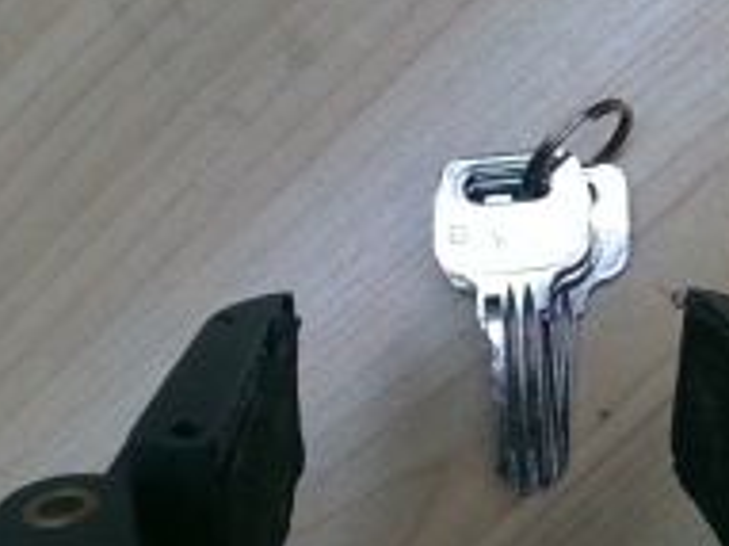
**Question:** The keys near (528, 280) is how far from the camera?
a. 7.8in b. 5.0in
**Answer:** b

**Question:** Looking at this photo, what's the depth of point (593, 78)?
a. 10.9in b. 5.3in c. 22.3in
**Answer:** b

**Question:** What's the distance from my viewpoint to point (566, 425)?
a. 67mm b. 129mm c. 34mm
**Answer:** b

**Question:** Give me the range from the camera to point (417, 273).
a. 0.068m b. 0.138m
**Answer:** b

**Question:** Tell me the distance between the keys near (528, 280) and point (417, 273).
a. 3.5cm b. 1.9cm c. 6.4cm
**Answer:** b

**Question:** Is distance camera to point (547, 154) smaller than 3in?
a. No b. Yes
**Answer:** a

